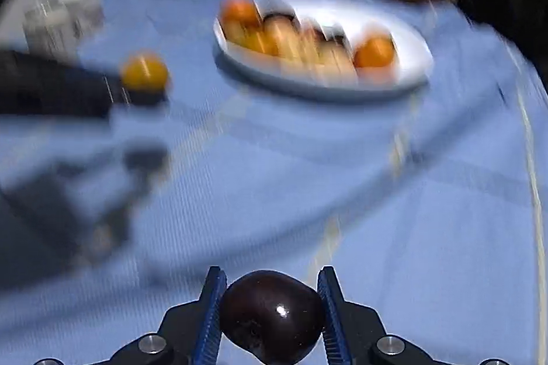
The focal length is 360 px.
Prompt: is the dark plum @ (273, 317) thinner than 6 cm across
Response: Yes.

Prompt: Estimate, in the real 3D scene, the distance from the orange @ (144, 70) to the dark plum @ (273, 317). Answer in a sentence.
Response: The orange @ (144, 70) and the dark plum @ (273, 317) are 18.4 cm apart.

